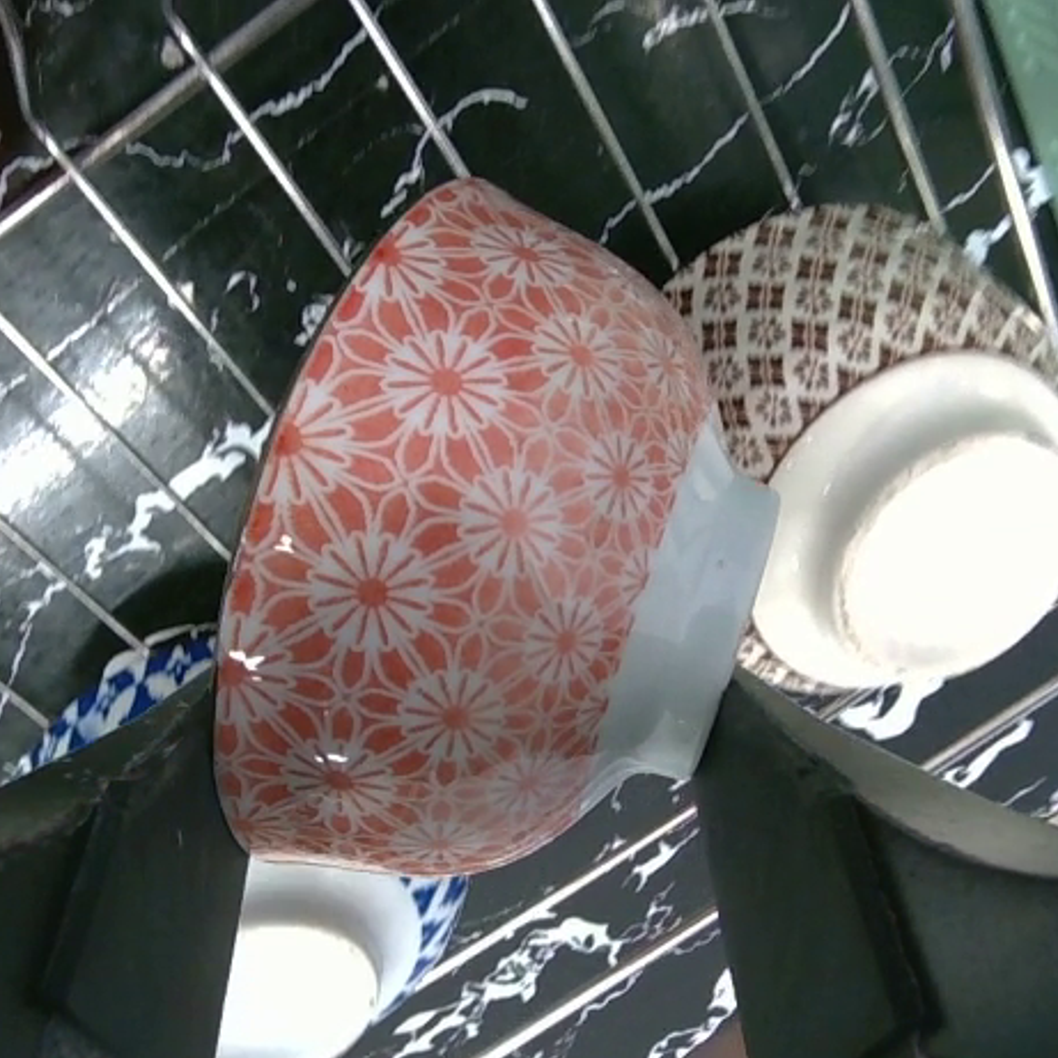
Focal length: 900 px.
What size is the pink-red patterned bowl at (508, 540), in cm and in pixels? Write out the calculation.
Real span ≈ 9.0 cm
Edge pixels: (399, 871), (598, 246)
Apparent span = √((598 - 399)² + (871 - 246)²) = 656 px
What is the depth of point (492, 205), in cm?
12.3
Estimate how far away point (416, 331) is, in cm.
10.4
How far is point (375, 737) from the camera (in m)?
0.105
